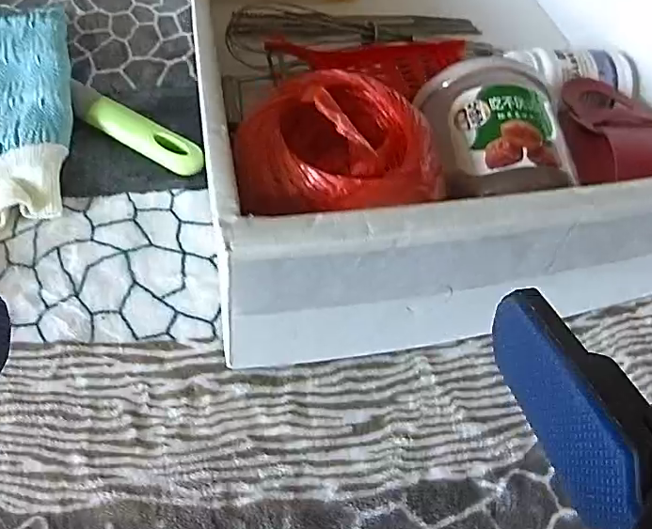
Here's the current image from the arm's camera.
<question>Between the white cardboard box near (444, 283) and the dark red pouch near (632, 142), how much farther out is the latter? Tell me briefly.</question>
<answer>Just about 5.5 cm.</answer>
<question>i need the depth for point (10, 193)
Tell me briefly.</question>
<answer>About 29.3 cm from the camera.</answer>
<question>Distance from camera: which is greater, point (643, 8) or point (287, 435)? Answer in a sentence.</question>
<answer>Point (643, 8) is further away.</answer>
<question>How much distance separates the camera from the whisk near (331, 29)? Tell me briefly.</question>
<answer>Around 39.5 cm.</answer>
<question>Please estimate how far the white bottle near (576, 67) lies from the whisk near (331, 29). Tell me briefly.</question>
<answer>~17.8 cm</answer>
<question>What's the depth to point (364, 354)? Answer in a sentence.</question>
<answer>That's 27.2 cm.</answer>
